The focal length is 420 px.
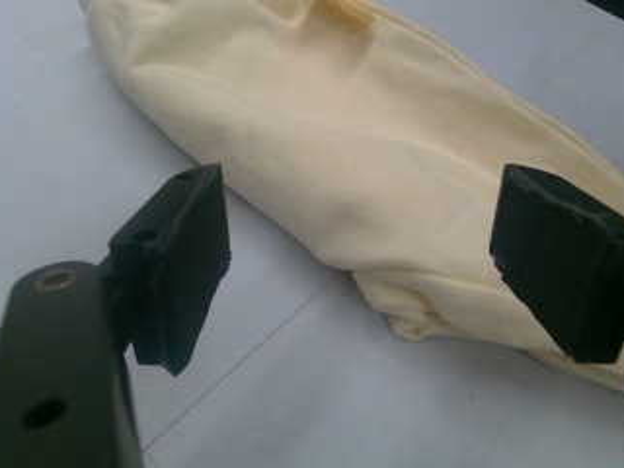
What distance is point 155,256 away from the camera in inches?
2.99

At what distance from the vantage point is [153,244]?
7.7 cm

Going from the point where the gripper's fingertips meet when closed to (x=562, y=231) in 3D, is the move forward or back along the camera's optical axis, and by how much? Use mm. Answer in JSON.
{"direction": "back", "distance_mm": 23}

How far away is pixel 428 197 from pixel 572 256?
11.3cm

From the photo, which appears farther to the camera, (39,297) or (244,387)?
(244,387)

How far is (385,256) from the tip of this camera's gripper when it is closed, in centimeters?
7.2

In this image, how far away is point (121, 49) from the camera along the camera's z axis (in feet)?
0.698

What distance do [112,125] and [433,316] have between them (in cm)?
18.8

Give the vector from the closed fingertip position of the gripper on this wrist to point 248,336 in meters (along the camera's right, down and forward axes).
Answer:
(-0.036, 0.046, 0.065)

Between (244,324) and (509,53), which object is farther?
(509,53)

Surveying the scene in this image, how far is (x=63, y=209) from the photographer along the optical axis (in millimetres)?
192

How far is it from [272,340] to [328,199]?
0.063 metres

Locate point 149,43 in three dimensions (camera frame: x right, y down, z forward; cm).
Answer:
(-7.9, -9.2, 20.9)

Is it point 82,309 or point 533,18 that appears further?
point 533,18

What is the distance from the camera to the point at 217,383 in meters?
0.160

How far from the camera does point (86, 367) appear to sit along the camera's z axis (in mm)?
57

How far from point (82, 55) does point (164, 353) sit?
238 mm

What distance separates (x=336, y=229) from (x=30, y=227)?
13.0cm

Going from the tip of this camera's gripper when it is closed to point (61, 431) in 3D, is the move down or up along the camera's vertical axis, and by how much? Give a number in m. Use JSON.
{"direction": "down", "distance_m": 0.027}

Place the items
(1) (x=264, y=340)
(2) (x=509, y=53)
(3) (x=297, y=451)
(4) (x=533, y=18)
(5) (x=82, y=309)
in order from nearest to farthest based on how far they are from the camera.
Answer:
(5) (x=82, y=309) → (3) (x=297, y=451) → (1) (x=264, y=340) → (2) (x=509, y=53) → (4) (x=533, y=18)

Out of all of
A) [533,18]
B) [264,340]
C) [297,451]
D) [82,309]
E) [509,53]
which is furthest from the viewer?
[533,18]

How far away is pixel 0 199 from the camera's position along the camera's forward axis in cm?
19.0

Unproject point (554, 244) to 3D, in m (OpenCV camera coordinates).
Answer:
(0.051, 0.002, 0.087)

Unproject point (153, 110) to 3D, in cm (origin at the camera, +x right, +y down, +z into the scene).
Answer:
(-7.7, -6.0, 20.9)

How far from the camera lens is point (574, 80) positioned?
1.073 ft

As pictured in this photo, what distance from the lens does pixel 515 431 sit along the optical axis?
165 millimetres

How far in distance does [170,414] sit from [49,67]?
0.677 ft
